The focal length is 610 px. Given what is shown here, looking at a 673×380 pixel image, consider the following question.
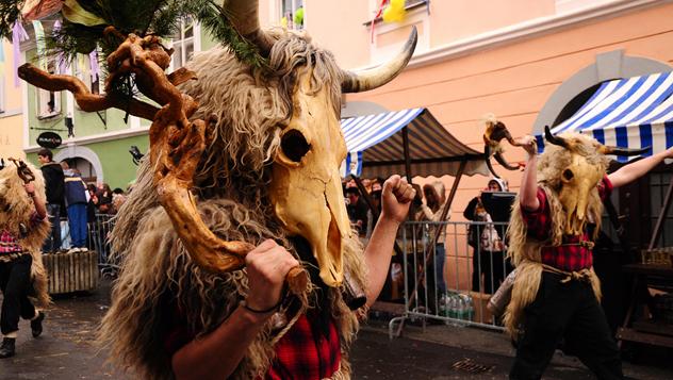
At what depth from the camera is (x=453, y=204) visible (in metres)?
9.55

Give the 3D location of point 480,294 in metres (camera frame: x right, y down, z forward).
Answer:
(1.48, 1.07, 6.30)

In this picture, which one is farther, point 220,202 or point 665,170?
point 665,170

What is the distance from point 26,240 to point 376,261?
5.29 metres

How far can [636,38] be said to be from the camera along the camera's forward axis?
7.46m

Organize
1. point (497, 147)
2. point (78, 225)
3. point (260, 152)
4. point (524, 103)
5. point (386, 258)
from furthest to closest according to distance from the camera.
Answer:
point (78, 225)
point (524, 103)
point (497, 147)
point (386, 258)
point (260, 152)

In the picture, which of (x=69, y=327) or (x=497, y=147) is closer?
(x=497, y=147)

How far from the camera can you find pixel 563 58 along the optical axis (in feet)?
26.9

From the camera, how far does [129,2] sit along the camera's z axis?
121 centimetres

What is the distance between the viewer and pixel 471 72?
365 inches

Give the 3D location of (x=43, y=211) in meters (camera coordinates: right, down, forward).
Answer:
(-2.93, 0.21, 6.13)

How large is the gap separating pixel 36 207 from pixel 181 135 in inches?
218

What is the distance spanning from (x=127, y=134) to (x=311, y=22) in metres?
6.98

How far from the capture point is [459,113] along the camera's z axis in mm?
9469

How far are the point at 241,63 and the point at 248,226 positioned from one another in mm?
419

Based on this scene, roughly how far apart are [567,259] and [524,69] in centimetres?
541

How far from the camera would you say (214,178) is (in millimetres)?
1493

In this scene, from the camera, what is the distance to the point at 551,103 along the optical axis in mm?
8203

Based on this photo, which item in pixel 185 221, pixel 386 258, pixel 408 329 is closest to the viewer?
pixel 185 221

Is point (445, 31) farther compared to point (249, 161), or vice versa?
point (445, 31)

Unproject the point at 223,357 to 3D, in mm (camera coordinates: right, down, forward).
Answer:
(-241, 355, 1306)

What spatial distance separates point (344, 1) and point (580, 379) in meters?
8.18

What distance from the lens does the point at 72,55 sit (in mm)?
1304
